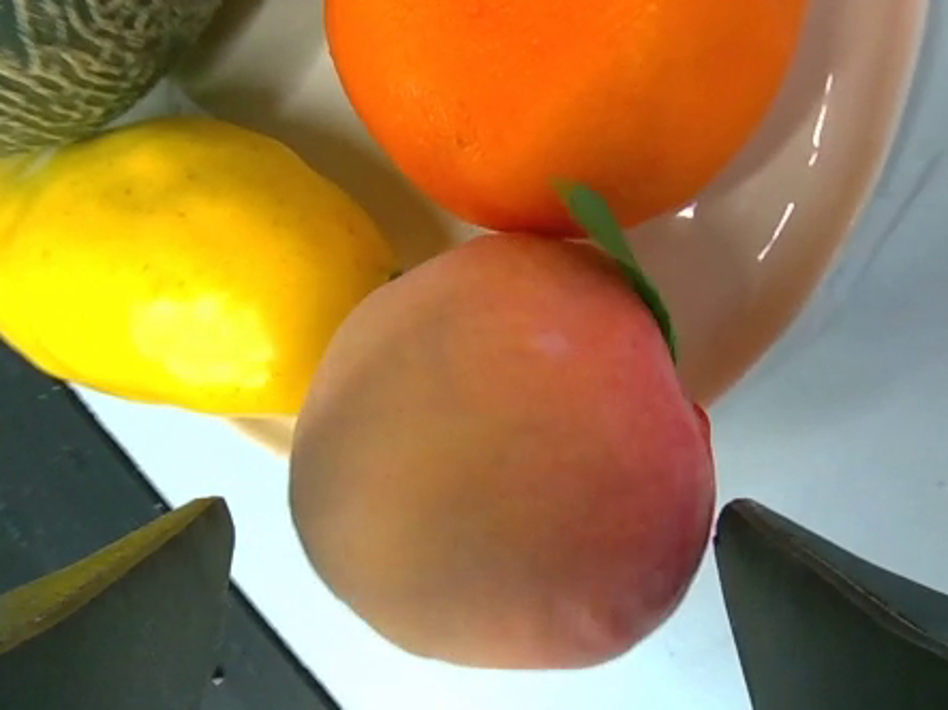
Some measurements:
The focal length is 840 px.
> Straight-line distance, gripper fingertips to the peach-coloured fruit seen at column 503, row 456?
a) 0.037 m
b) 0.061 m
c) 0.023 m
a
